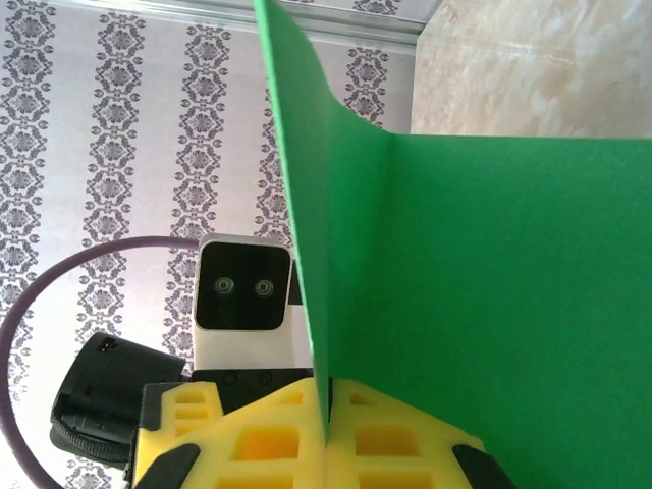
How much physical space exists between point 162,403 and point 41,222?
2.060ft

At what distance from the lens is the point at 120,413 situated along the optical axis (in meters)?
0.223

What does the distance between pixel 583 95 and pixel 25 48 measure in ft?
2.473

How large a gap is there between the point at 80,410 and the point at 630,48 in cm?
37.4

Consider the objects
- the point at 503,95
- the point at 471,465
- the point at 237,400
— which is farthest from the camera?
the point at 503,95

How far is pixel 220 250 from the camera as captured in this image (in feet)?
0.608

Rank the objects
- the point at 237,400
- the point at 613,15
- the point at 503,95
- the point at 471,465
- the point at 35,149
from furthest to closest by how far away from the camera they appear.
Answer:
the point at 35,149
the point at 503,95
the point at 613,15
the point at 237,400
the point at 471,465

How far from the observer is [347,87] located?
68.0 centimetres

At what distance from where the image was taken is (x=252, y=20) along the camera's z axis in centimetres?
64.4

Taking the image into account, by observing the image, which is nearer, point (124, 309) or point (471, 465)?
point (471, 465)

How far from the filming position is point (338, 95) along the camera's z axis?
67.8 cm

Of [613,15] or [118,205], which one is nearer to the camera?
[613,15]

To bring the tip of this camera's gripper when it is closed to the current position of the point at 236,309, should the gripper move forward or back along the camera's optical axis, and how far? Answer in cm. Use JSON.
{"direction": "forward", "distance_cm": 10.0}

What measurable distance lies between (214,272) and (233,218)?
0.489 meters

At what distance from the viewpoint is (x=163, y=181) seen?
0.647 m

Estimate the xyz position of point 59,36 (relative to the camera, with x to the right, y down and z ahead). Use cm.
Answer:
(-41.7, -33.3, 62.0)

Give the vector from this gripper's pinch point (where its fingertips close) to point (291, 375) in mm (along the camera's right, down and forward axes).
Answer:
(-17, 25, 96)

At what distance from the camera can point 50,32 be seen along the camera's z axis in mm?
618

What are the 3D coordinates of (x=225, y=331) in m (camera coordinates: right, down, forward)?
(-0.049, 0.040, 0.194)

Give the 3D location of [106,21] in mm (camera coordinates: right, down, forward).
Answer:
(-349, -361, 630)

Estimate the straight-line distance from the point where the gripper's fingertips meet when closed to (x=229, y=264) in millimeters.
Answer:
109

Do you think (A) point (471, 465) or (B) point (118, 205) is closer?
(A) point (471, 465)

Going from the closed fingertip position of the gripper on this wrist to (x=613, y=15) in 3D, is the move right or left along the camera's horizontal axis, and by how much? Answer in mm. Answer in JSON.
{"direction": "right", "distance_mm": 176}

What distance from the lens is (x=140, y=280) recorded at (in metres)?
0.637

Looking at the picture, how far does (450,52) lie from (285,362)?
457 millimetres

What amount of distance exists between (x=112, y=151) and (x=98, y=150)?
0.022 meters

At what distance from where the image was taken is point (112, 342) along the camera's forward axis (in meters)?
0.241
